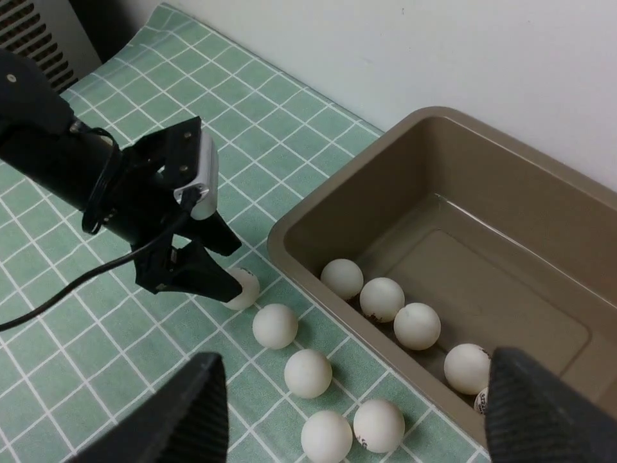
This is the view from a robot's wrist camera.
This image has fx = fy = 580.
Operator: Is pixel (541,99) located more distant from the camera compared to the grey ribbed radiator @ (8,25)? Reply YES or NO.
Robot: NO.
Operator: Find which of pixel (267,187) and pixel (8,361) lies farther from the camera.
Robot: Pixel (267,187).
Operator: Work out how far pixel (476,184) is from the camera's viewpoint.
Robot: About 56.5 cm.
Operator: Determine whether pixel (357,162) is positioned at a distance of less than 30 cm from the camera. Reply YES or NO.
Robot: NO.
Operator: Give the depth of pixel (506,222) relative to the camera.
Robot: About 56.1 cm.
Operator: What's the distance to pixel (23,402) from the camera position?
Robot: About 54.5 cm.
